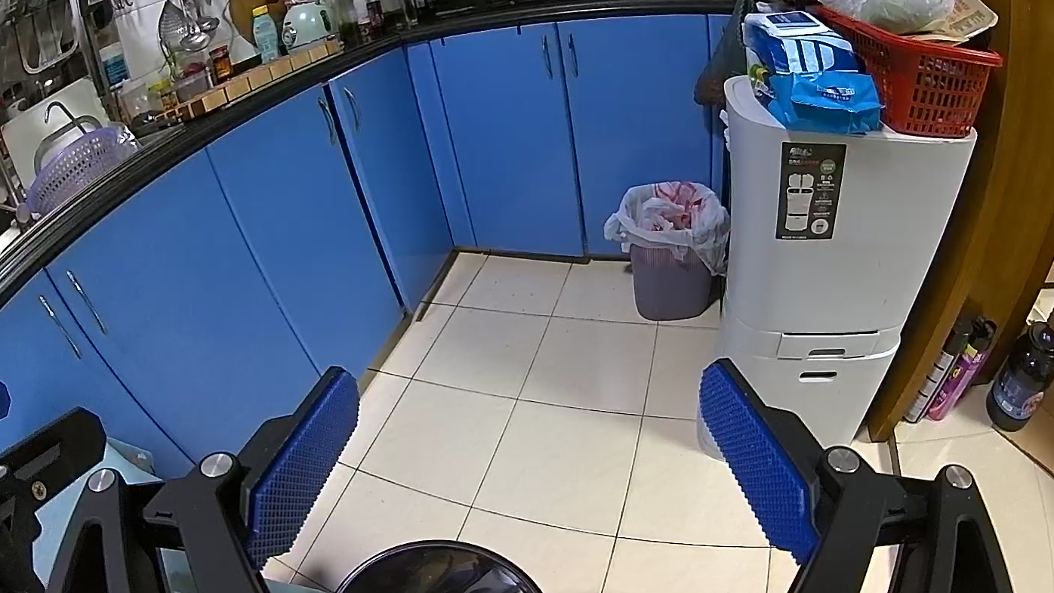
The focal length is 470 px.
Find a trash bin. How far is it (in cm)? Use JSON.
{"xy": [673, 228], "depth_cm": 107.9}
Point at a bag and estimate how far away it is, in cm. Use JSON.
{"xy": [837, 102], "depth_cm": 38.9}
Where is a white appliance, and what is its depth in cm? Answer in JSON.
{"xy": [837, 221], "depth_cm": 48.5}
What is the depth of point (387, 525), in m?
0.806
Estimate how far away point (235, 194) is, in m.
0.754
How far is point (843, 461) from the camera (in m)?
0.067
